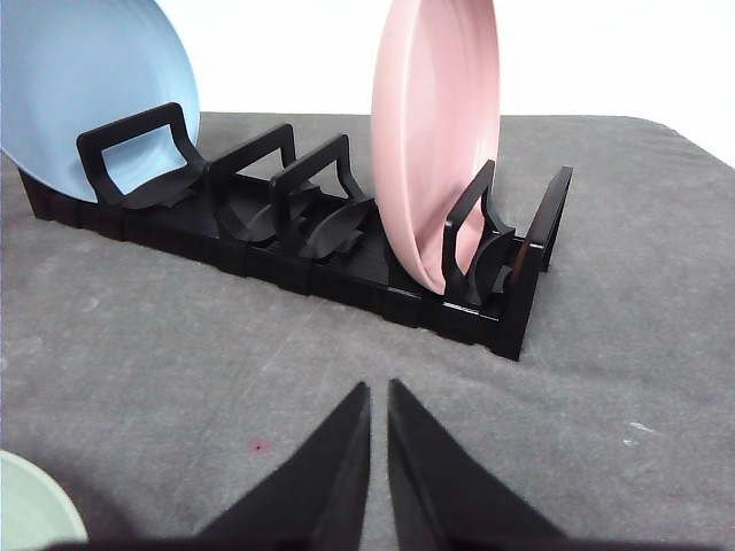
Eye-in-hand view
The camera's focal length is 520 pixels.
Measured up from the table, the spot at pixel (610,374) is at 0.00 metres.
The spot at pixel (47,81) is 0.10 metres above the table.
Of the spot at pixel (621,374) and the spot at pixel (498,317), the spot at pixel (498,317) is higher.
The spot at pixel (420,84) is 0.13 metres above the table.
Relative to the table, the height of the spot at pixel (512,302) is 0.04 metres.
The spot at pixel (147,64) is 0.10 metres above the table.
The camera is 0.21 metres above the table.
